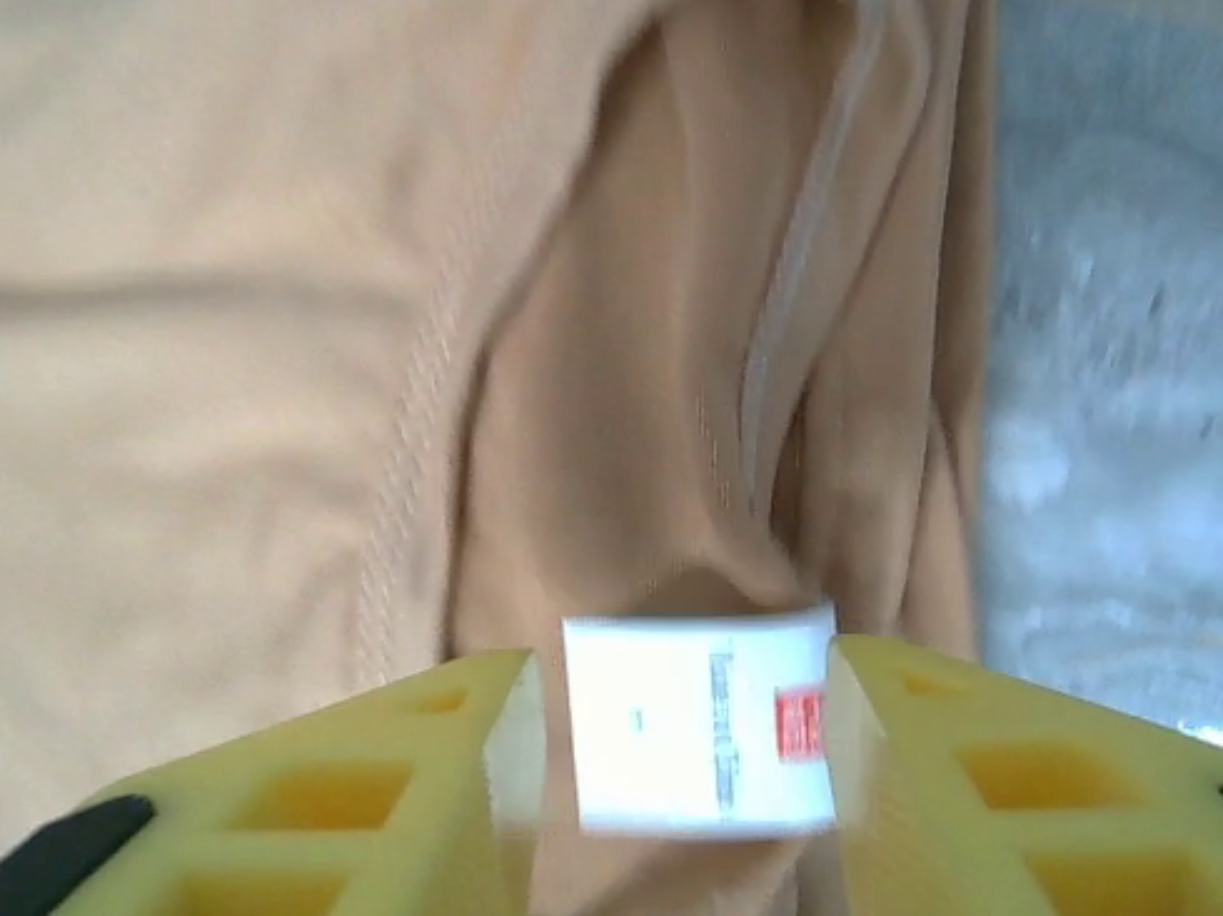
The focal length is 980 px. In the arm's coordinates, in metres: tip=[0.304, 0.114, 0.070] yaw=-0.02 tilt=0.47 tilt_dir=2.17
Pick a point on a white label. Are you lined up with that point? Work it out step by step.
White label: pixel (695, 717)
Where the gripper would land: (742, 593)
Error right in the picture ≈ -0.005 m
Error up in the picture ≈ -0.013 m
Picture right, in the arm's axes = (cos(yaw), sin(yaw)) = (cos(-0.02), sin(-0.02)) = (1.000, -0.020)
Picture up, in the arm's axes = (-sin(yaw), cos(yaw)) = (0.020, 1.000)
Move = error right * picture right + error up * picture up = -0.005 * (1.000, -0.020) + (-0.013) * (0.020, 1.000) = (-0.005, -0.013) m
Target = tip + move = (0.304, 0.114) + (-0.005, -0.013) = (0.299, 0.101) m
Distance to move = sqrt((-0.005)^2 + (-0.013)^2) = 0.014 m
Lined up (within 0.02 m)? 0.014 < 0.02, so yes
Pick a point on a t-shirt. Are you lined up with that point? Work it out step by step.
T-shirt: pixel (245, 218)
Where the gripper would land: (742, 593)
Error right in the picture ≈ -0.066 m
Error up in the picture ≈ 0.047 m
Picture right, in the arm's axes = (cos(yaw), sin(yaw)) = (cos(-0.02), sin(-0.02)) = (1.000, -0.020)
Picture up, in the arm's axes = (-sin(yaw), cos(yaw)) = (0.020, 1.000)
Move = error right * picture right + error up * picture up = -0.066 * (1.000, -0.020) + 0.047 * (0.020, 1.000) = (-0.065, 0.048) m
Target = tip + move = (0.304, 0.114) + (-0.065, 0.048) = (0.239, 0.162) m
Distance to move = sqrt((-0.065)^2 + 0.048^2) = 0.081 m
Lined up (within 0.02 m)? 0.081 >= 0.02, so no
